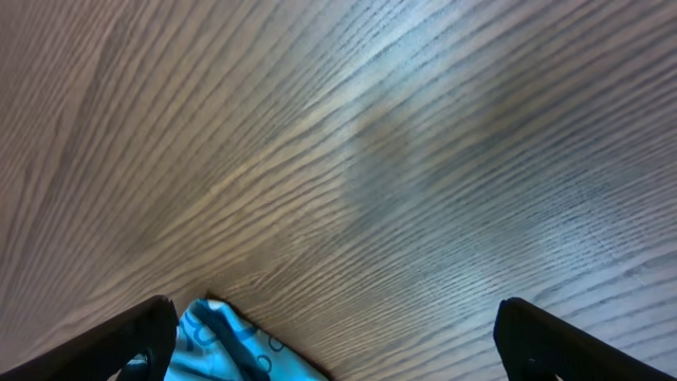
Getting the fingertips onto the fabric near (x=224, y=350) requires moving 8.5 cm to the left, 15.0 cm down and 11.4 cm forward.
